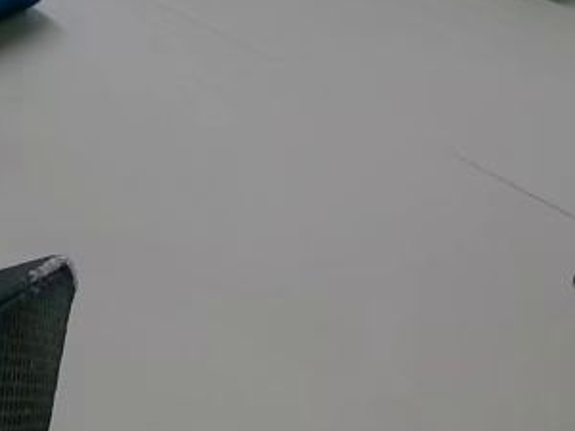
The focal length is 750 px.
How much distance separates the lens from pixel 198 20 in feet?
1.13

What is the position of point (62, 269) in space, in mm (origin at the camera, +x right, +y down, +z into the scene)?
(-29, 7, 97)

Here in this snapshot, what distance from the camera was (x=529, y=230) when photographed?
263mm

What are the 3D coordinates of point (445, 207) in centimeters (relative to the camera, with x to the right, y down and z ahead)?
(5.6, -0.3, 26.6)

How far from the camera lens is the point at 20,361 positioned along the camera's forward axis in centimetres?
8.1

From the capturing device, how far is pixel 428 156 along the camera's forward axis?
0.946ft

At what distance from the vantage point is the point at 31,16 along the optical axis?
12.67 inches

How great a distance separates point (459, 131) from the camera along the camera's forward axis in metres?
0.30

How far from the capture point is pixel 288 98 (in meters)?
0.30

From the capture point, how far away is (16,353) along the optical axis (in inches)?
3.13

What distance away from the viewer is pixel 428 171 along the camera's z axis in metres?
0.28
